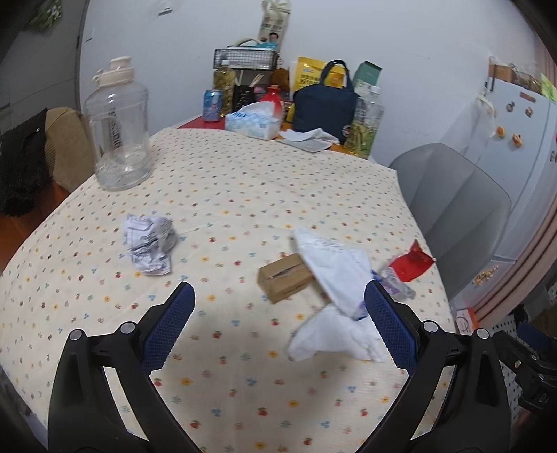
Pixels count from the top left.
### What is the distance between the camera and the red wrapper @ column 411, row 263?
Approximately 27 cm.

### Say the depth of the tissue box @ column 252, row 122.
Approximately 53 cm.

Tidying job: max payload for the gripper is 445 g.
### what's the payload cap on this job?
445 g

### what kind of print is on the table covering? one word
Floral

### Compared with the small brown cardboard box @ column 284, row 278, is the navy bag @ column 326, row 104 closer to the camera? Return a boolean.
False

### Find the real distance, not the image one, between pixel column 287, row 206 and the navy bag @ column 326, row 104.
Approximately 46 cm.

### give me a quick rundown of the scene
A long table with a pale patterned cover has crumpled wrappers, white tissues and a small brown block on it. A clear jar stands on the left, and bottles, packets and a dark bag are grouped at the far end. Black gripper fingers show along the bottom edge, and there are chairs on both sides of the table.

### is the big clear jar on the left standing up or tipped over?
standing upright

